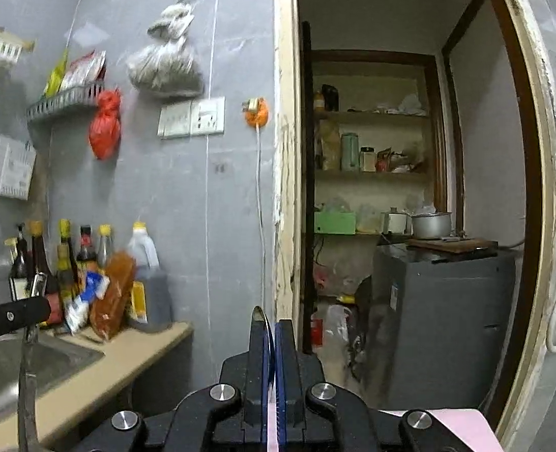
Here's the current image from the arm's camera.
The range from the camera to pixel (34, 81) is 69.1 cm.
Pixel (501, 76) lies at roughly 97.4 cm from the camera.
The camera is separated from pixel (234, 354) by 72.3 cm.
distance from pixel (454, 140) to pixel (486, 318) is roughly 111.7 cm
